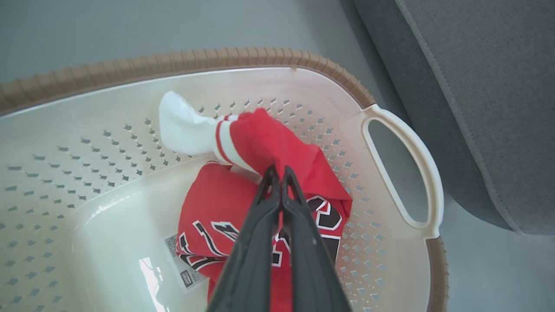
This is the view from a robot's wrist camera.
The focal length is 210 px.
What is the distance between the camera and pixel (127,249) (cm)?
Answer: 21.3 centimetres from the camera.
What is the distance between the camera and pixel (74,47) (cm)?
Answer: 22.9 centimetres from the camera.
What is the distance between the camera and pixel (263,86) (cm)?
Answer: 17.5 centimetres from the camera.
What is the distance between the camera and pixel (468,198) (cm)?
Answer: 30.9 centimetres from the camera.
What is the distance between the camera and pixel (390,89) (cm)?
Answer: 45.2 centimetres from the camera.
